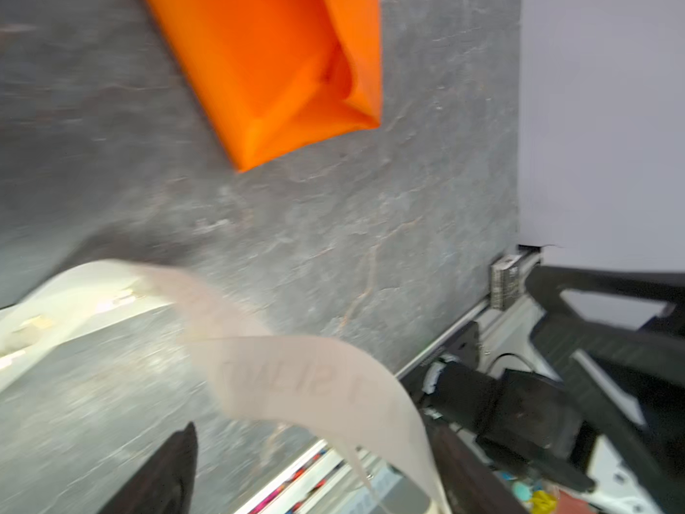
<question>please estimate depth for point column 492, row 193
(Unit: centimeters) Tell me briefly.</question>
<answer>44.7 cm.</answer>
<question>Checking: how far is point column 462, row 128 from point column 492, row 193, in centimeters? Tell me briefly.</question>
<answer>About 10.7 cm.</answer>
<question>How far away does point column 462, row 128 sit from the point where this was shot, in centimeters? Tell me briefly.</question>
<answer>Somewhere near 37.9 cm.</answer>
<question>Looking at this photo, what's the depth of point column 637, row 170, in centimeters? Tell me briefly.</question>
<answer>Maybe 47.1 cm.</answer>
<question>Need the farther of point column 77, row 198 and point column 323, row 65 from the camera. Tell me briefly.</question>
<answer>Point column 323, row 65 is further away.</answer>
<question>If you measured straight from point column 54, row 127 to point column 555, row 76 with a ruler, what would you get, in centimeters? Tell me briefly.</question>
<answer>Looks like 55.0 cm.</answer>
